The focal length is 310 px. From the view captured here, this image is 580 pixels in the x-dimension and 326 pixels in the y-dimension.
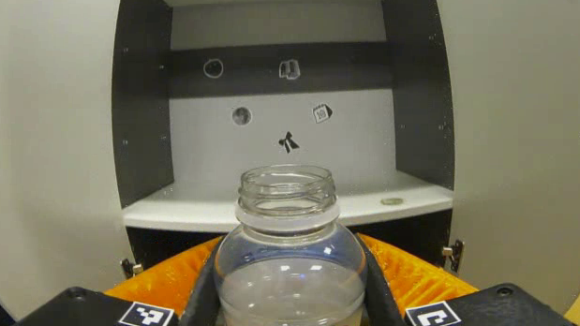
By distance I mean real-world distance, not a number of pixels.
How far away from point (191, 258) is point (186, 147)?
19.42 inches

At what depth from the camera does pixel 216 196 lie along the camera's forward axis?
50.8 centimetres

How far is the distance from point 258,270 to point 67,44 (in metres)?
0.298

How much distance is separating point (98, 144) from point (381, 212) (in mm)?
354

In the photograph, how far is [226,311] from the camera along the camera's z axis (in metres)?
0.103

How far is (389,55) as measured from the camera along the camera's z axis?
1.869 feet

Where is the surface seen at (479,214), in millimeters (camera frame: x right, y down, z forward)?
(234, 86, 321)

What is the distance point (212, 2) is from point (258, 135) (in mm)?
337

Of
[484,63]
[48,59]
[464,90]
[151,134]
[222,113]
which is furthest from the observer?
[222,113]

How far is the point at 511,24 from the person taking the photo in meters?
0.212

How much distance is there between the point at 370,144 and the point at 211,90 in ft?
1.156

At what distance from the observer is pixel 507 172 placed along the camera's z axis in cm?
26.6

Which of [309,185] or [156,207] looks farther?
[156,207]

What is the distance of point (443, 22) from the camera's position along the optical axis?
0.334 metres

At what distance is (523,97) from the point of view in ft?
0.741

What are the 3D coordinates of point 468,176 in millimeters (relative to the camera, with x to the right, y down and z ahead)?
(232, 31, 344)

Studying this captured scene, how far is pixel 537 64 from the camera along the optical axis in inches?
7.65

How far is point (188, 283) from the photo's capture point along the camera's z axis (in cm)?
11.3

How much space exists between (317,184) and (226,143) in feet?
1.659

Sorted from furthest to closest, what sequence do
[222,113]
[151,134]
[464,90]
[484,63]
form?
[222,113] > [151,134] > [464,90] > [484,63]

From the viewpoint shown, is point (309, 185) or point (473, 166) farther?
point (473, 166)

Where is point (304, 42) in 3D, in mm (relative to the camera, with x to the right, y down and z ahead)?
(29, -276, 562)

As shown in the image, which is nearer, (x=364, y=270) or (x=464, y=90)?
(x=364, y=270)
